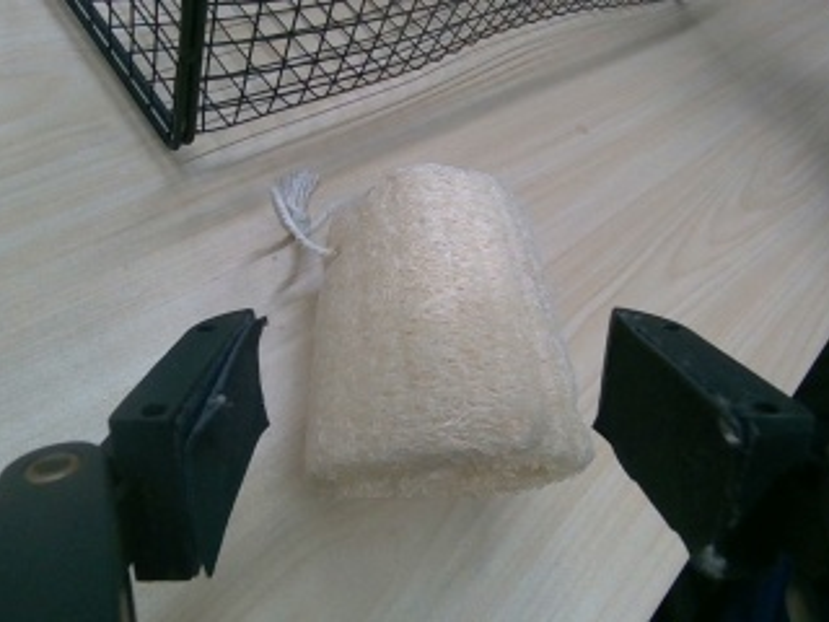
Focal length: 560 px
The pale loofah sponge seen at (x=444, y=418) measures 5.8 centimeters across.
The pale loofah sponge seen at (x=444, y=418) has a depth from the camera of 11.0 centimeters.
